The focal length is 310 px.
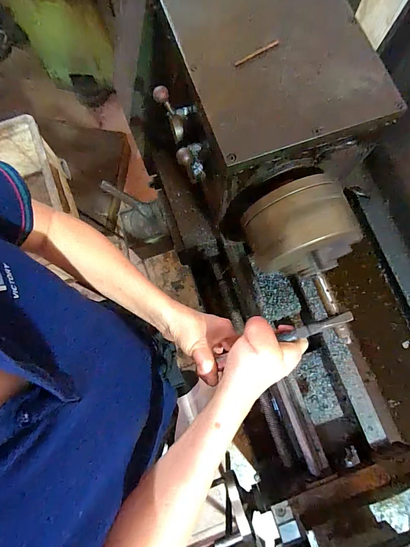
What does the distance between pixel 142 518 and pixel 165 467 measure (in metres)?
0.043

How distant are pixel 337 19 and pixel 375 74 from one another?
0.081 m

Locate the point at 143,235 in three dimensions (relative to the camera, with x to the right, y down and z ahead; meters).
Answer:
(-0.116, -0.072, 0.581)

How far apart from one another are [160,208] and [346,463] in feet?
1.696

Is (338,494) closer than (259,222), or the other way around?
(259,222)

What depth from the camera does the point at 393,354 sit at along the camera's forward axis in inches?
25.88

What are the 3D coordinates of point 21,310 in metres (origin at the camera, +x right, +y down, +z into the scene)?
(-0.142, 0.029, 0.237)

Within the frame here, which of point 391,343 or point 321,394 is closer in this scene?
point 321,394

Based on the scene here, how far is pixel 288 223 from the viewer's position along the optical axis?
1.078 ft

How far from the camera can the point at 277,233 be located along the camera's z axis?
1.108ft

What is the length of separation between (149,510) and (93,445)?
3.65 inches

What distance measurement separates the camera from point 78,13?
3.925 ft

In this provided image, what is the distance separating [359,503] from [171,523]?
0.865 feet

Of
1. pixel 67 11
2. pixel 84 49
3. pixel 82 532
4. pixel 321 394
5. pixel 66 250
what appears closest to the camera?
pixel 82 532

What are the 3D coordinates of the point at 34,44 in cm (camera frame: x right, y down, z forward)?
(-77.8, -104.4, 140.0)

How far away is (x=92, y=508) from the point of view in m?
0.243

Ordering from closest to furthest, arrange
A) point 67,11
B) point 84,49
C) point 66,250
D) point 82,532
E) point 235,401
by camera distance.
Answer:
point 82,532, point 235,401, point 66,250, point 67,11, point 84,49

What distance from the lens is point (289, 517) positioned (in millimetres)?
408

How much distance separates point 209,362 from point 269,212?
182 mm

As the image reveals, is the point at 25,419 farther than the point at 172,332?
No

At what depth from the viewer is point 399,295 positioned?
68.1 centimetres

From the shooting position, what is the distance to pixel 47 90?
162.7 cm

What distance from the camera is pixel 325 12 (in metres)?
0.344
